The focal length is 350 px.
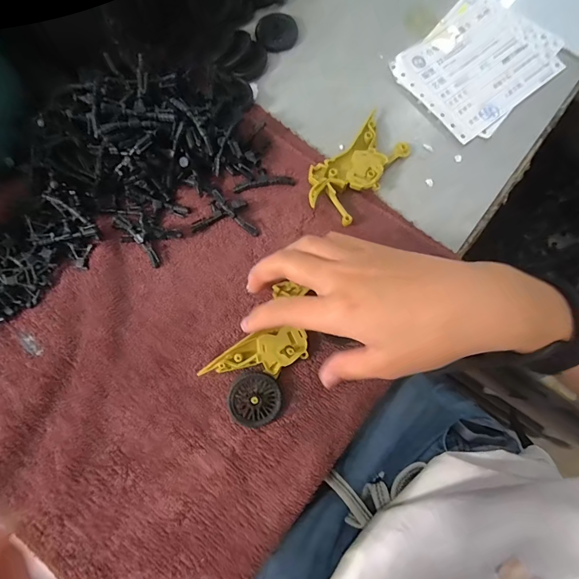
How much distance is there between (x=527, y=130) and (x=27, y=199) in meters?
0.42

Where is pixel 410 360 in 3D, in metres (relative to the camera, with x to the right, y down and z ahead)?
(0.067, 0.039, 0.192)

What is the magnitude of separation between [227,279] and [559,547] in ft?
0.85

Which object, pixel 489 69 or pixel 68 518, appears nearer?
pixel 68 518

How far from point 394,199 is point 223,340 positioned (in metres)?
0.18

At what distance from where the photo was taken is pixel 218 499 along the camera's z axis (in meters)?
0.23

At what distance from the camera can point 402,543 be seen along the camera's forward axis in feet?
0.88

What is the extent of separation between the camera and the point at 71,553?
22.8 cm

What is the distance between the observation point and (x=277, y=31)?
32.7cm

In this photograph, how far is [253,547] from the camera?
228mm

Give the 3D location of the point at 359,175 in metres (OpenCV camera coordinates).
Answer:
(0.056, -0.091, 0.283)

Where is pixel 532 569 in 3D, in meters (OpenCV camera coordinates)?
(0.132, 0.153, 0.186)

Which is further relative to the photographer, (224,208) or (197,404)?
(224,208)

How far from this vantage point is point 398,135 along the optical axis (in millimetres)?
303

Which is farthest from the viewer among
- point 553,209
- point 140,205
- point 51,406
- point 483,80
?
point 553,209

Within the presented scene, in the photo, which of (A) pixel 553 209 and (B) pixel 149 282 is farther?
(A) pixel 553 209

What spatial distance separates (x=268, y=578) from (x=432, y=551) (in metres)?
0.20

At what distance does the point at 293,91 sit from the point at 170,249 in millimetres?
181

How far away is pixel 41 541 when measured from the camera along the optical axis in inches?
8.97

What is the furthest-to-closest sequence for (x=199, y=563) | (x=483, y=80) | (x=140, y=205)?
(x=483, y=80), (x=140, y=205), (x=199, y=563)

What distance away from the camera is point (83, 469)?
240 millimetres

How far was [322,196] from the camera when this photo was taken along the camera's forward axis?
28.8 centimetres

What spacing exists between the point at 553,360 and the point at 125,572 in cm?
29.5
